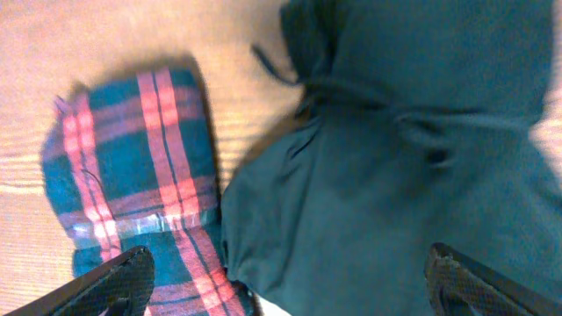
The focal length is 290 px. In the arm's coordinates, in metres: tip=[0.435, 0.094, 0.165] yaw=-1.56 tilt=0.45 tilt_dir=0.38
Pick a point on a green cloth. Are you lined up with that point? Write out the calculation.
Green cloth: at (410, 169)
Where the gripper would land: (310, 199)
Error right in the image ~ 0.071 m
Error up in the image ~ 0.024 m
Image right, in the arm's axes = (cos(yaw), sin(yaw)) = (cos(-1.56), sin(-1.56)) = (0.011, -1.000)
Image up, in the arm's axes = (-sin(yaw), cos(yaw)) = (1.000, 0.011)
Move = error right * image right + error up * image up = 0.071 * (0.011, -1.000) + 0.024 * (1.000, 0.011) = (0.025, -0.071) m
New position = tip + move = (0.435, 0.094) + (0.025, -0.071) = (0.460, 0.023) m
Length of the move = sqrt(0.025**2 + (-0.071)**2) = 0.075 m
Lined up (within 0.02 m)? 0.075 >= 0.02, so no
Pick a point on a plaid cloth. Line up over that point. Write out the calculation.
Plaid cloth: at (129, 171)
Where the gripper would land: (310, 199)
Error right in the image ~ -0.149 m
Error up in the image ~ 0.018 m
Image right, in the arm's axes = (cos(yaw), sin(yaw)) = (cos(-1.56), sin(-1.56)) = (0.011, -1.000)
Image up, in the arm's axes = (-sin(yaw), cos(yaw)) = (1.000, 0.011)
Move = error right * image right + error up * image up = -0.149 * (0.011, -1.000) + 0.018 * (1.000, 0.011) = (0.016, 0.149) m
New position = tip + move = (0.435, 0.094) + (0.016, 0.149) = (0.451, 0.243) m
Length of the move = sqrt(0.016**2 + 0.149**2) = 0.150 m
Lined up already (within 0.02 m)? 0.150 >= 0.02, so no
